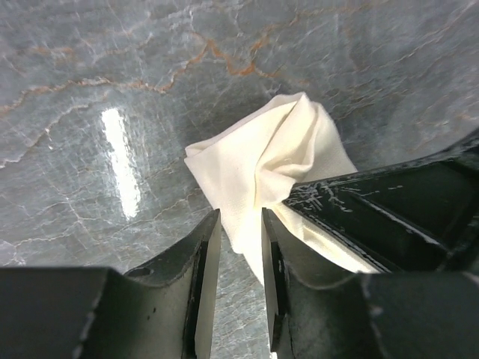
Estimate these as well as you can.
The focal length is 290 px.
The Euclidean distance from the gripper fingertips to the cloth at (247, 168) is 0.03 meters.
